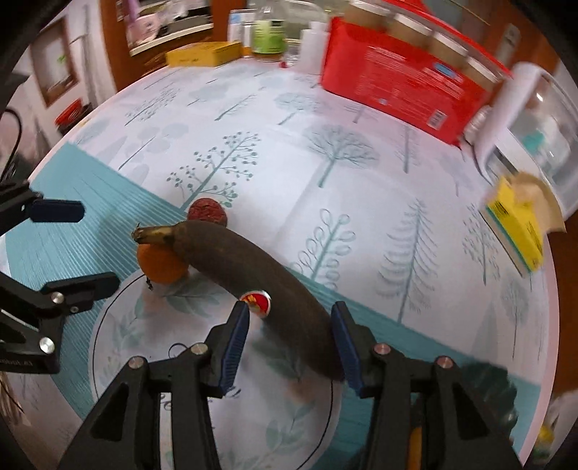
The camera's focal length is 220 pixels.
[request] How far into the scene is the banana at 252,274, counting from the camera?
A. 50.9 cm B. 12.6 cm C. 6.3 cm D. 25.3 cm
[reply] B
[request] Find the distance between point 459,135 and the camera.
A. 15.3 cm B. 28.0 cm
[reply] B
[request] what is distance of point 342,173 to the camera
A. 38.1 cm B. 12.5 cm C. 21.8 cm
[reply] C
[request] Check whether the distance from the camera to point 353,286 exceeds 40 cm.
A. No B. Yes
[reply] A
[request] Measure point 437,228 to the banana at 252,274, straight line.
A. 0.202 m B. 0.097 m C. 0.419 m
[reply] A
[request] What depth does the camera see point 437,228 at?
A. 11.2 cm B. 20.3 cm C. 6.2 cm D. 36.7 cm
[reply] B
